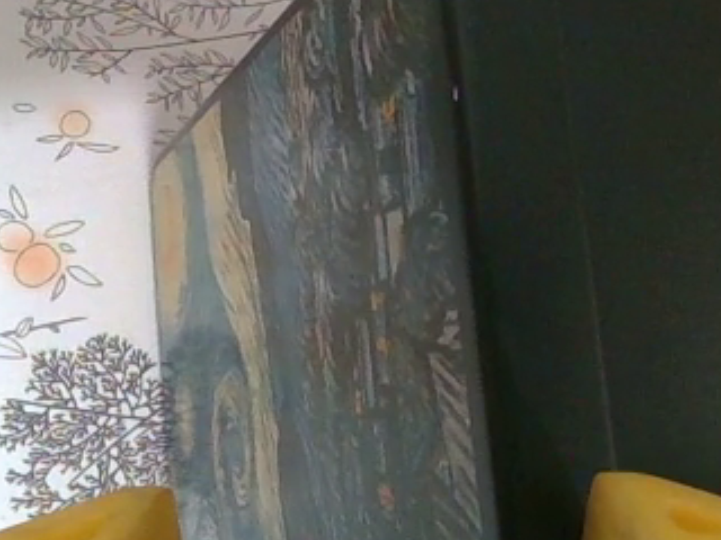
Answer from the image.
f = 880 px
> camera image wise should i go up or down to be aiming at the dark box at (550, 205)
Up.
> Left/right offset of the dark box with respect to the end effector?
Right 1.9 cm.
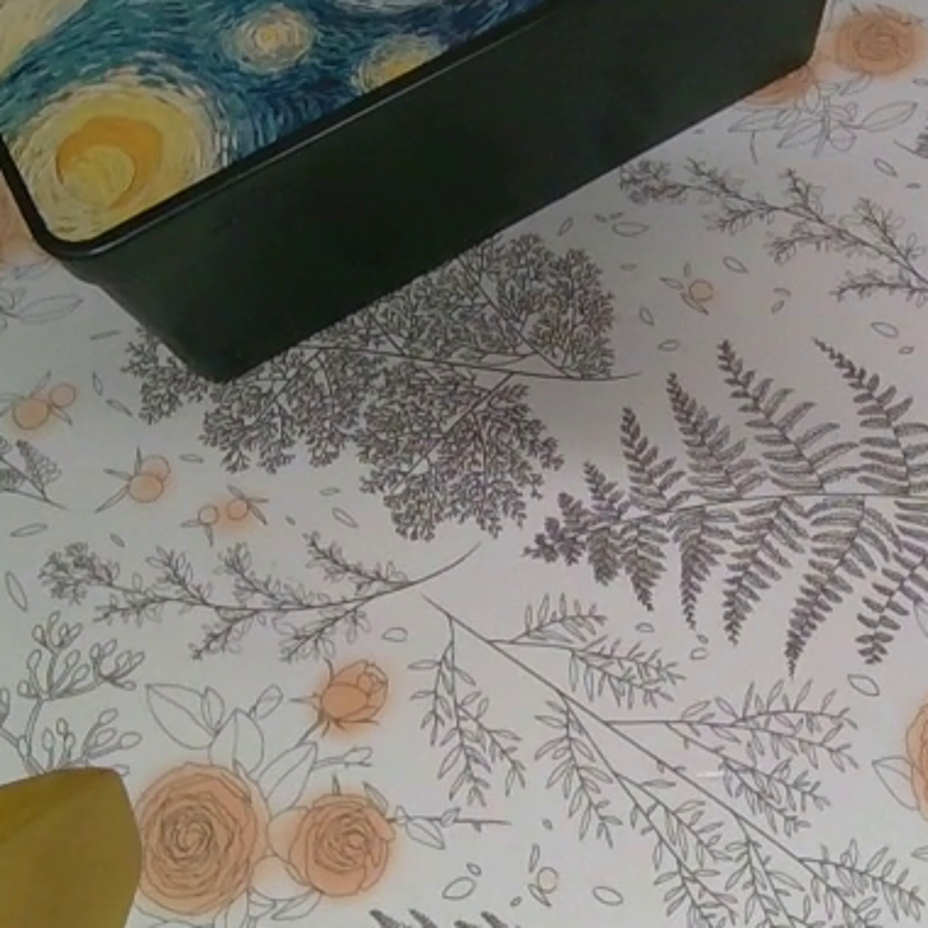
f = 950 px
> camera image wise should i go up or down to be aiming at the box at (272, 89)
Up.
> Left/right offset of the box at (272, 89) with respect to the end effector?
Left 8.0 cm.
